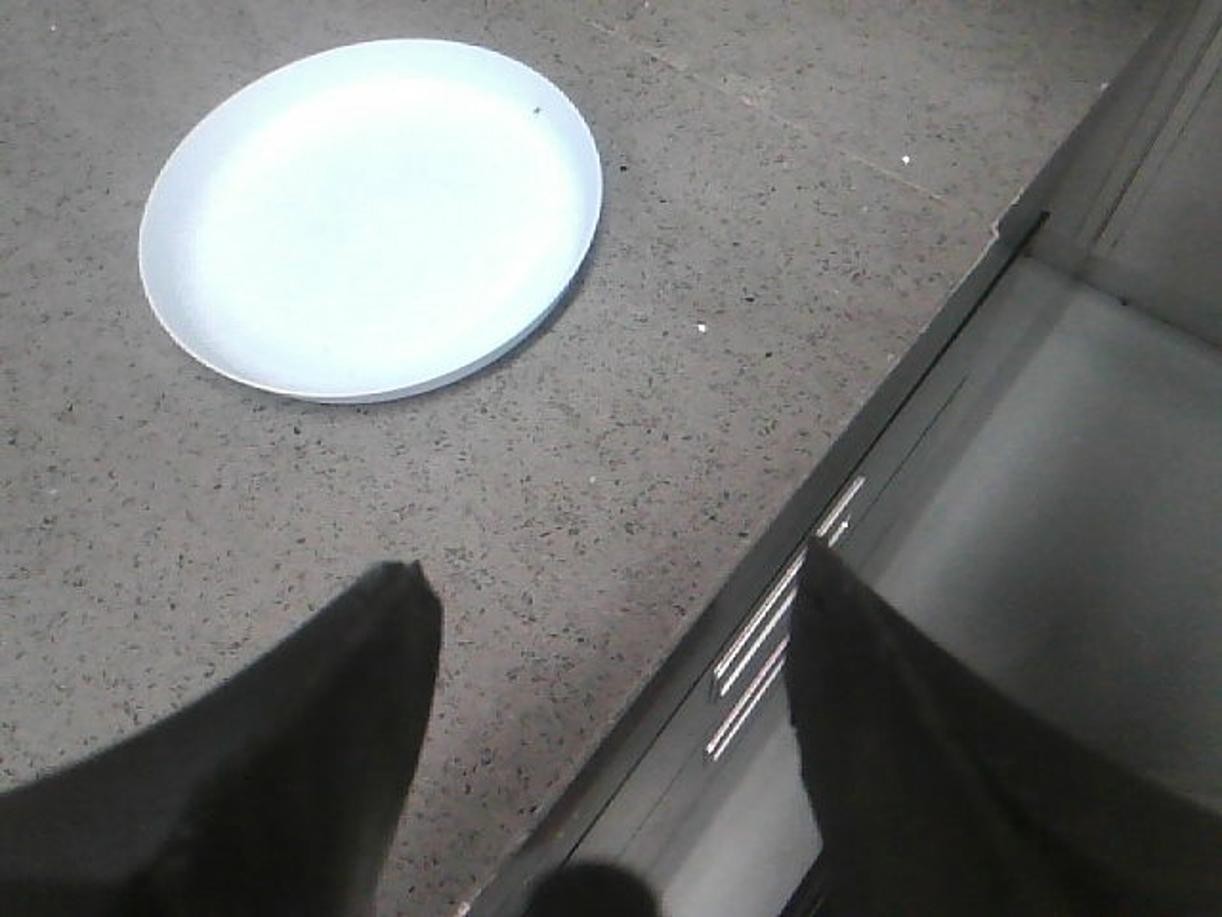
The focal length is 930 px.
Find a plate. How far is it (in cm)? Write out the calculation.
Location: (375, 218)
Edge pixels: (142, 221), (596, 221)
Size in the image = 596 - 142 = 454 px
True size ≈ 18.3 cm
Distance = focal length * true size / size in the image = 930 * 18.3 / 454 = 37.5 cm
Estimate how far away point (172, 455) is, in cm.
34.5
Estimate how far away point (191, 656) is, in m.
0.31
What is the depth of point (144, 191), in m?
0.41
